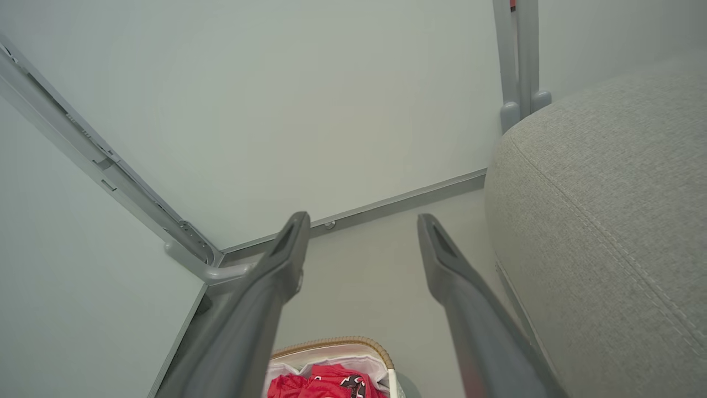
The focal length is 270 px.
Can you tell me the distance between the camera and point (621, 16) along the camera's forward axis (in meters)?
0.486

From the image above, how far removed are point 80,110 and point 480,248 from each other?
39.30 inches

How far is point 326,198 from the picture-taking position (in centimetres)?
77.3

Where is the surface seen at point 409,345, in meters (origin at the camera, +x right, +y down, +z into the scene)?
(0.108, 0.288, 0.524)

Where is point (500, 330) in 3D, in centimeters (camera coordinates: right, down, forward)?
(3.4, 3.1, 6.2)

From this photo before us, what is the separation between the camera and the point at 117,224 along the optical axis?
620mm

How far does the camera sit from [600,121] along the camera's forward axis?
0.911 feet

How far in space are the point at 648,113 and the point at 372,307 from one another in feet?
1.814

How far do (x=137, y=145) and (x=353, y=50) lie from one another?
0.593 meters

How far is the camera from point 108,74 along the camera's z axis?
22.41 inches

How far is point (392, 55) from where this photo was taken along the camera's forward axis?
549 millimetres

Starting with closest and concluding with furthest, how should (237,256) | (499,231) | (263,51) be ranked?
(499,231) < (263,51) < (237,256)

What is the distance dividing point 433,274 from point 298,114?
603 millimetres

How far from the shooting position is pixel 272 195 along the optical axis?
0.769 m

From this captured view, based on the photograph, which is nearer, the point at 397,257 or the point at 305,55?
the point at 305,55

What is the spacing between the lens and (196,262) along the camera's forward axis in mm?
771

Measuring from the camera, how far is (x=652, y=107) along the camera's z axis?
254 mm

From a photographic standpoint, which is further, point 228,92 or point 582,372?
point 228,92

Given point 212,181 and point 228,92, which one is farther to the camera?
point 212,181

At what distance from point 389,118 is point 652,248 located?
51.2 centimetres

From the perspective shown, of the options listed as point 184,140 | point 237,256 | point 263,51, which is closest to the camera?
point 263,51

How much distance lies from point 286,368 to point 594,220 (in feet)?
1.580

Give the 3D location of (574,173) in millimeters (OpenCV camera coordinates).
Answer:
(217, -24, 261)
